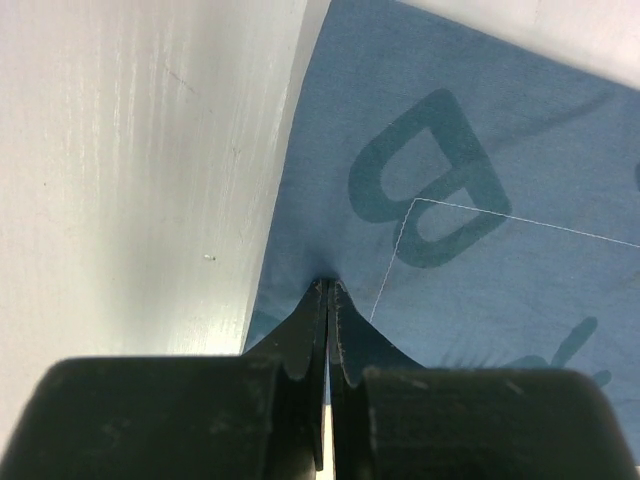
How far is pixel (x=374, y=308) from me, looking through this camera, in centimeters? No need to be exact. I'd say 15 cm.
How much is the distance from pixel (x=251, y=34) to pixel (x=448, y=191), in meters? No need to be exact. It comes to 0.08 m.
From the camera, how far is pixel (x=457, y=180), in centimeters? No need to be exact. The camera is 13 cm from pixel (x=457, y=180).
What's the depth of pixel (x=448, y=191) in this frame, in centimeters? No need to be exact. Roughly 13 cm from the viewpoint.
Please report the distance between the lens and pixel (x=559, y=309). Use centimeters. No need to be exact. Close to 16 cm.
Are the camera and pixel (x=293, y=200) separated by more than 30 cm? No.
